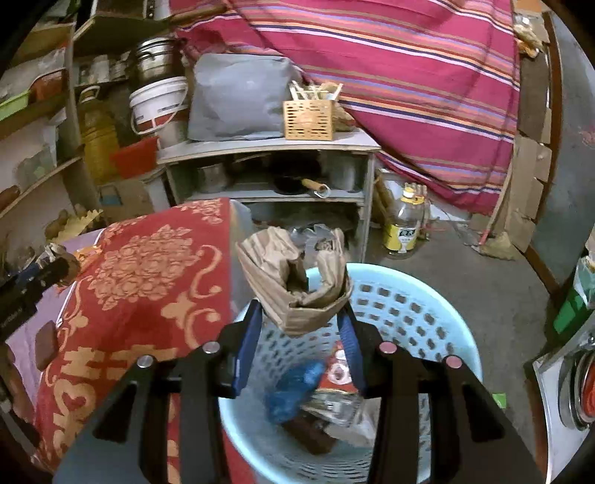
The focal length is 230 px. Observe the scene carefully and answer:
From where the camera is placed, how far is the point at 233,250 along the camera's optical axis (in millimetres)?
352

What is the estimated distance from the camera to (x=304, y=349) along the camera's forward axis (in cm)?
31.9

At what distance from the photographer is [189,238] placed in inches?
14.21

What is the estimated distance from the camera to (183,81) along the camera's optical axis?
0.739 m

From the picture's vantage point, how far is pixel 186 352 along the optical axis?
0.196 m

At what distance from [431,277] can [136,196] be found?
4.090 ft

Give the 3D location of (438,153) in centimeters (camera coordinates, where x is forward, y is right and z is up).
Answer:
(90.3, 68.5, 44.1)

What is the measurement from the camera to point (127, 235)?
391 mm

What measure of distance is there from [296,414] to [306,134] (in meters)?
0.691

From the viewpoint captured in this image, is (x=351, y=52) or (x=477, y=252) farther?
(x=477, y=252)

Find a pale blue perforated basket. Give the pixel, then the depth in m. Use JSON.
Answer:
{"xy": [427, 309], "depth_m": 0.229}

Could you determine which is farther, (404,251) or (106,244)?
(404,251)

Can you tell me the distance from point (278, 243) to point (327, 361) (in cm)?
28.3

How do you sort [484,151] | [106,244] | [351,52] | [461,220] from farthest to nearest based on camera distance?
[461,220] → [484,151] → [351,52] → [106,244]

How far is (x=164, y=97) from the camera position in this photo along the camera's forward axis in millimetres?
702

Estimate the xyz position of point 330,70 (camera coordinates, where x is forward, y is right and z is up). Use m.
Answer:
(0.740, 0.129, 0.717)

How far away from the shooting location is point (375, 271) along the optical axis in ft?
0.853

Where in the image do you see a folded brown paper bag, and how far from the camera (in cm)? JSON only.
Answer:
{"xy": [293, 279], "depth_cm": 10.7}

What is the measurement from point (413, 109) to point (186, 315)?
108.8 cm
